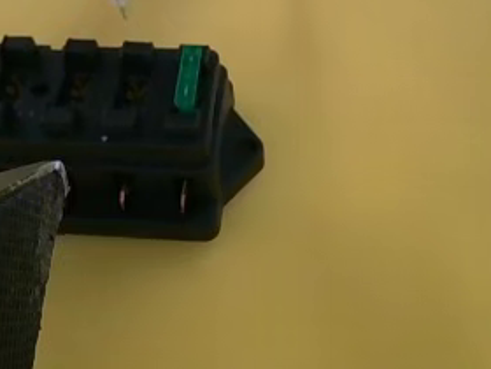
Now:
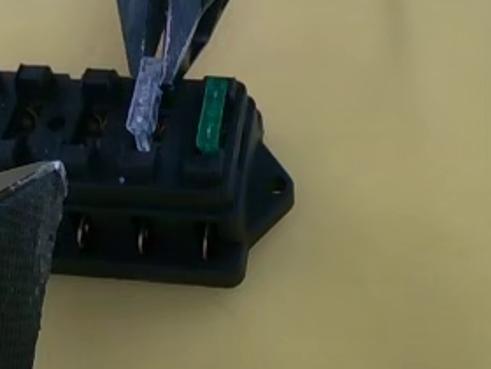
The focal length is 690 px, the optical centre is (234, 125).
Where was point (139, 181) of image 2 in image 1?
[120, 139]
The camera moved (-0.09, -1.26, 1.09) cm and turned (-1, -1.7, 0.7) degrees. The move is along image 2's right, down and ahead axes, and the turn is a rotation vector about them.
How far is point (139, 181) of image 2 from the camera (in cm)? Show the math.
In image 1: (120, 139)
Lens distortion: small
Without the rotation = (120, 139) rotated by (1, 1.7, -0.7) degrees = (141, 128)
Parallax in y = 128 − 181 = -53 px
Pixels from centre = 128 − 125 = 3 px
Depth = (focal length × move down − pixels from centre × move ahead) / parallax = (690 × (-1.26) − 3 × 1.09) / (-53) = (-869.4 − 3.27) / (-53) = -872.67 / (-53) = 16.5 cm
